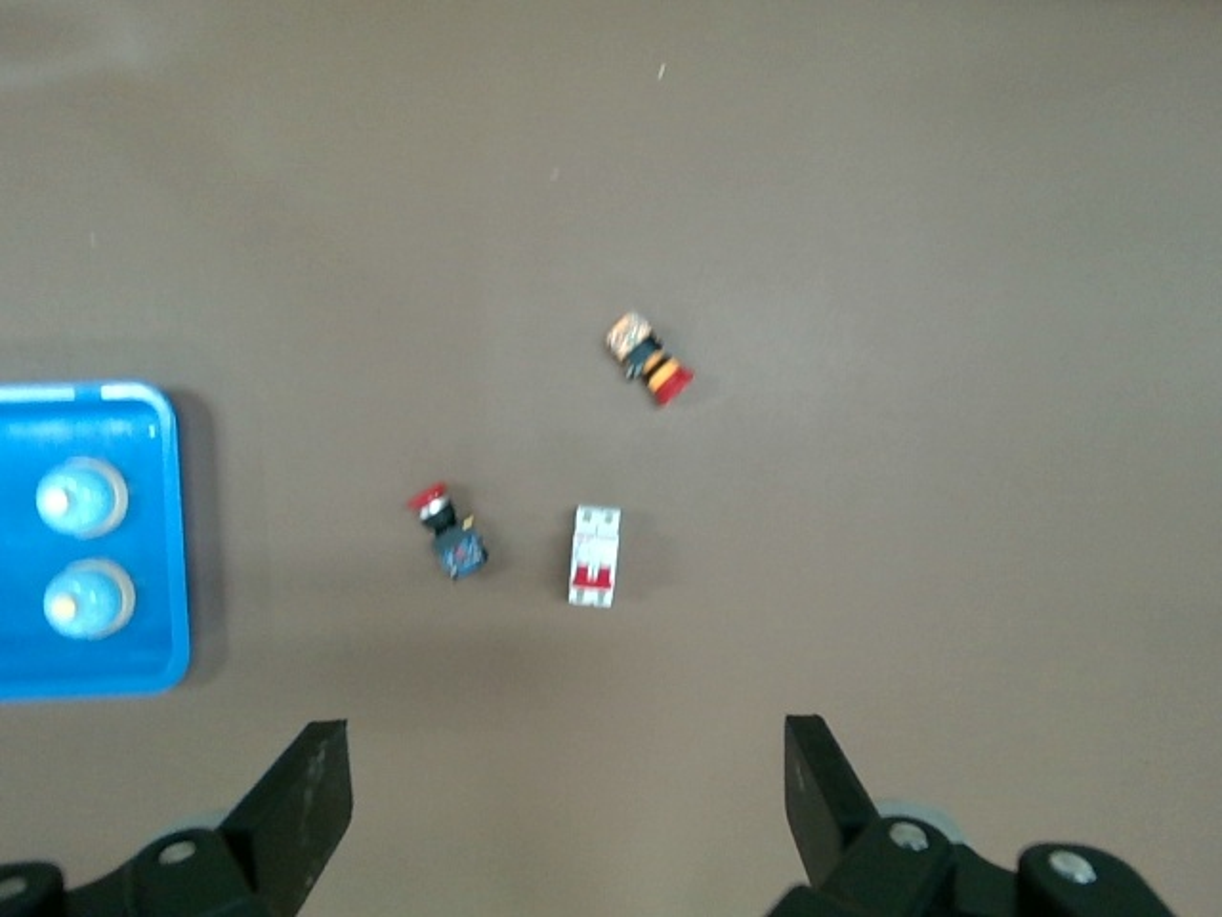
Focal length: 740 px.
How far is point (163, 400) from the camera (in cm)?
60.8
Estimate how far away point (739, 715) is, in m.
0.655
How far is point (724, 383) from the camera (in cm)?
64.4
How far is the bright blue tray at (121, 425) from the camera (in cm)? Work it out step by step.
Actual size ≈ 26.3 cm
Edge pixels: (95, 383), (95, 696)
Size in the image = 696 - 383 = 313 px
Depth = focal length · actual size / size in the image = 740 · 26.3 / 313 = 62.2 cm
